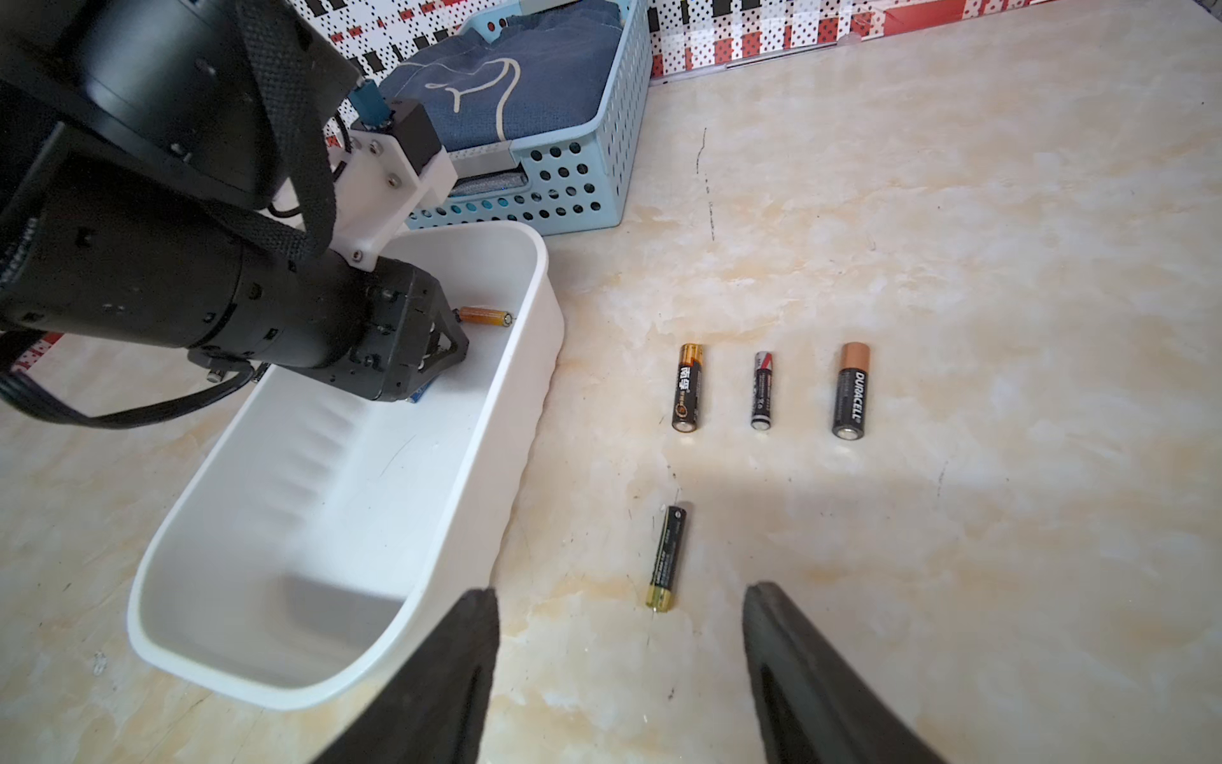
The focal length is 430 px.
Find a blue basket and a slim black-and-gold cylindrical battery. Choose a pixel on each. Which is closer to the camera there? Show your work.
Blue basket: pixel (575, 163), depth ~ 30.8 cm
Slim black-and-gold cylindrical battery: pixel (855, 354), depth ~ 23.0 cm
Depths: 23.0 < 30.8
Answer: slim black-and-gold cylindrical battery
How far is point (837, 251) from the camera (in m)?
0.285
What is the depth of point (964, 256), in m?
0.260
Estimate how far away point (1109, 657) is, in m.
0.154
